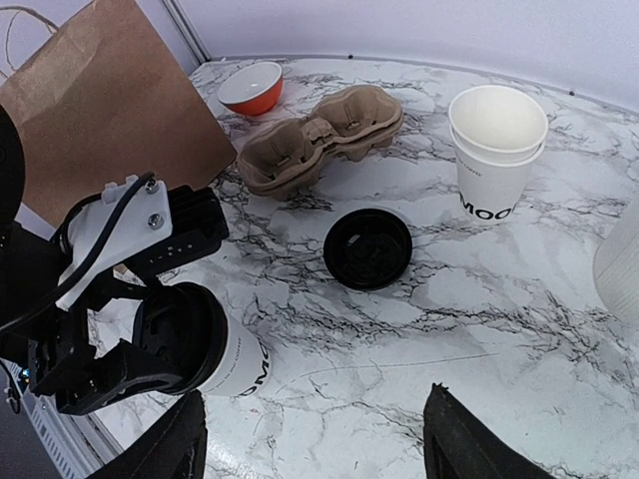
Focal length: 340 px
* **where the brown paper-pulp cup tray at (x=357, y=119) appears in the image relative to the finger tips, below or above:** above
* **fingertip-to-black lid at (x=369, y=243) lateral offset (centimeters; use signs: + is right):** +6.2
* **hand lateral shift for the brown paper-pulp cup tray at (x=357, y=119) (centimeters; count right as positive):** +6.5
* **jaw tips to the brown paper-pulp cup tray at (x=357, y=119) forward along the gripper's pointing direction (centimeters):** 41.7
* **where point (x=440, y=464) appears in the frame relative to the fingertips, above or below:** below
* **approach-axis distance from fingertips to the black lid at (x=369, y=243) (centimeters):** 26.0
